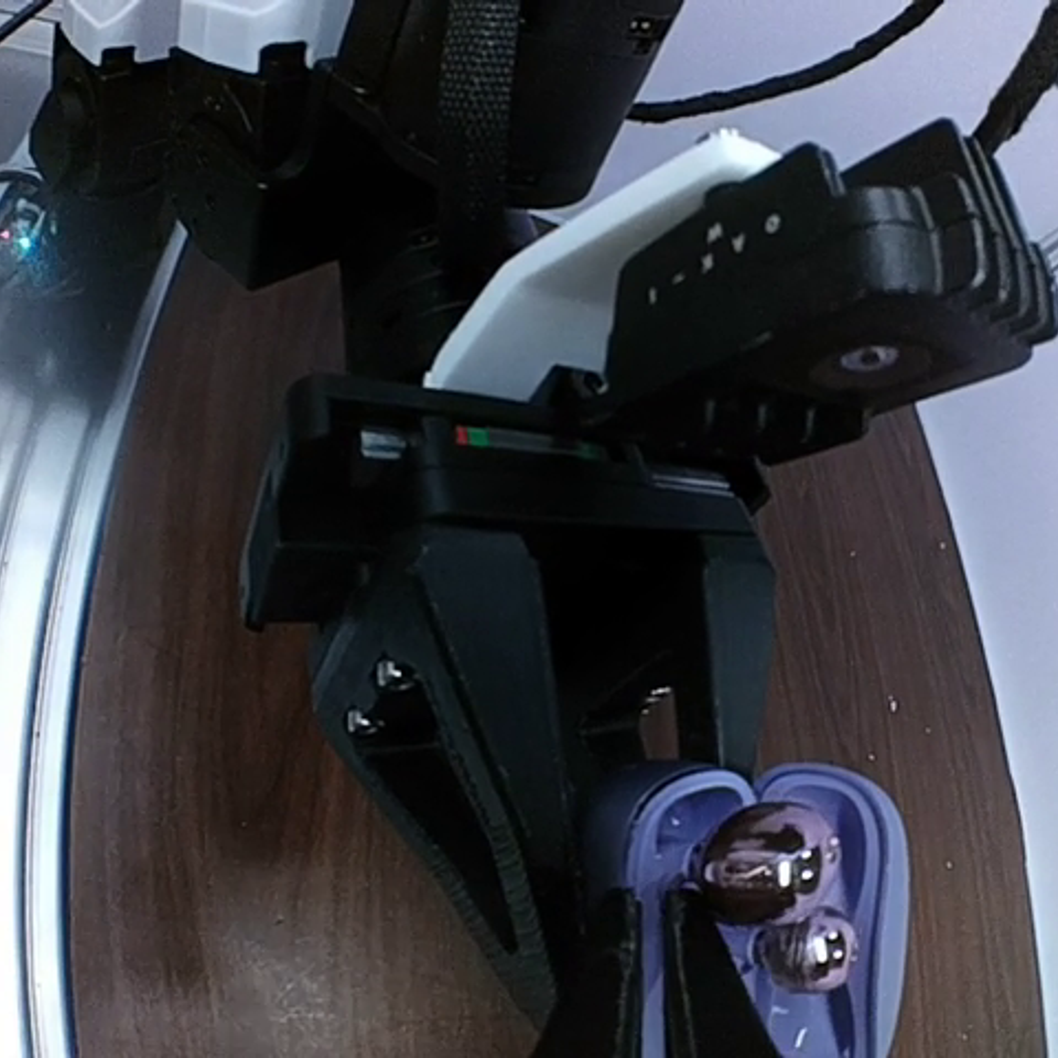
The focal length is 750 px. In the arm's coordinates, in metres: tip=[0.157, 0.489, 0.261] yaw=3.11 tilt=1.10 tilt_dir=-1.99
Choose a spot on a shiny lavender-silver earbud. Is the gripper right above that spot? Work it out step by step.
Shiny lavender-silver earbud: at (765, 869)
Spot straight below the gripper: (309, 915)
Error right in the picture ≈ 0.005 m
Error up in the picture ≈ 0.006 m
Picture right, in the arm's axes = (cos(yaw), sin(yaw)) = (cos(3.11), sin(3.11)) = (-1.000, 0.032)
Picture up, in the arm's axes = (-sin(yaw), cos(yaw)) = (-0.032, -1.000)
Move = error right × picture right + error up × picture up = 0.005 × (-1.000, 0.032) + 0.006 × (-0.032, -1.000) = (-0.005, -0.006) m
Target = tip + move = (0.157, 0.489) + (-0.005, -0.006) = (0.152, 0.483) m
Distance to move = √((-0.005)² + (-0.006)²) = 0.008 m
Lined up (within 0.02 m)? 0.008 < 0.02, so yes
